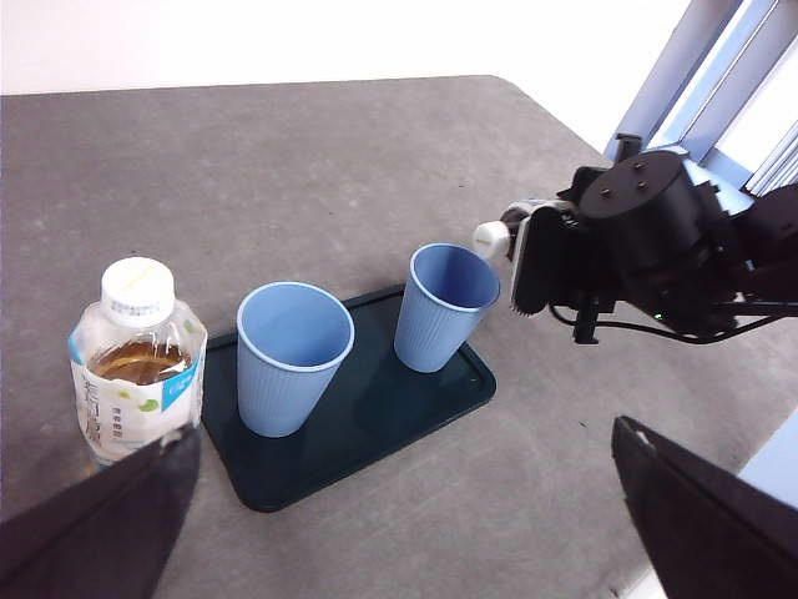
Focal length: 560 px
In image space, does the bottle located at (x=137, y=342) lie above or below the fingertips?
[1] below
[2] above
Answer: [2] above
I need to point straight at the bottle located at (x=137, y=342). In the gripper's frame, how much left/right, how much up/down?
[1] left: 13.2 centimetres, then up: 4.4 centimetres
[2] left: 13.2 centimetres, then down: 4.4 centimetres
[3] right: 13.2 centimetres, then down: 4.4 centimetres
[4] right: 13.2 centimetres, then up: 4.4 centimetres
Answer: [2] left: 13.2 centimetres, then down: 4.4 centimetres
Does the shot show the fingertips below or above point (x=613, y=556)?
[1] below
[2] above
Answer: [2] above
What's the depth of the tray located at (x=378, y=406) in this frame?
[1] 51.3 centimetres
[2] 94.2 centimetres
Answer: [1] 51.3 centimetres
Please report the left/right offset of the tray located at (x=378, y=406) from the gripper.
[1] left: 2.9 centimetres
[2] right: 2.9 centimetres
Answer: [1] left: 2.9 centimetres
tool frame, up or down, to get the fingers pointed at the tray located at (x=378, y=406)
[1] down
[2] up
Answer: [1] down
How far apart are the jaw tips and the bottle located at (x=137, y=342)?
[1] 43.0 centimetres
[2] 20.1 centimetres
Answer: [2] 20.1 centimetres
